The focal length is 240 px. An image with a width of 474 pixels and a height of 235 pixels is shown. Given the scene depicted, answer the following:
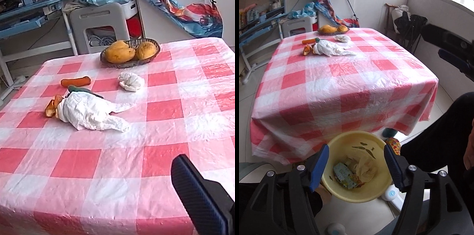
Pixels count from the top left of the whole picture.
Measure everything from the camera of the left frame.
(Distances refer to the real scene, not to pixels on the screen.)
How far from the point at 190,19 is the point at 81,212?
4.092 feet

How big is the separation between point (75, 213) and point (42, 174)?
0.084 m

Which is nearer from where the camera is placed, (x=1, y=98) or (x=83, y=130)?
(x=83, y=130)

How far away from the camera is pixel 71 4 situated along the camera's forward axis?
1319mm

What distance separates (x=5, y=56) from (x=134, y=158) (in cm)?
160.5

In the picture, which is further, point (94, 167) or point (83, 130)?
point (83, 130)

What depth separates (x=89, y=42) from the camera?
1419mm

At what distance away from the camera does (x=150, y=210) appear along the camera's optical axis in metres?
0.221

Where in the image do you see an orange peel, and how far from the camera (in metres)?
(54,105), 0.407 metres

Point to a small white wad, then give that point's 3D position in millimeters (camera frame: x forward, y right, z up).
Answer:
(131, 81), at (435, 26, 65)

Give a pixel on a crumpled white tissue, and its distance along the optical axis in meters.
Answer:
[90, 115], 0.360 meters

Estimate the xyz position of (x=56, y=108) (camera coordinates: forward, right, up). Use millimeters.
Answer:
(409, -107, 16)

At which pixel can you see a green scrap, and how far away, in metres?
(79, 89), 0.406 metres

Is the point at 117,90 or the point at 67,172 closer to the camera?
the point at 67,172

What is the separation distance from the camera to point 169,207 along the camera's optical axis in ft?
0.718

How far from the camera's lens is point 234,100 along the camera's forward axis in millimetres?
339

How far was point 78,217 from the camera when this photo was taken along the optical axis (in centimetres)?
22.9

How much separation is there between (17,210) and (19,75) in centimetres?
179.2

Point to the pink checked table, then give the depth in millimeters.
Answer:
(195, 144), 287 millimeters

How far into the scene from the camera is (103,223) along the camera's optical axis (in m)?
0.223

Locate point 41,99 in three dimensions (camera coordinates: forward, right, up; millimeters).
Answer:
(476, -158, 35)

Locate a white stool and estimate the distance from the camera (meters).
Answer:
(102, 24), 1.296 meters

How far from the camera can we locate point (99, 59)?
0.597 meters
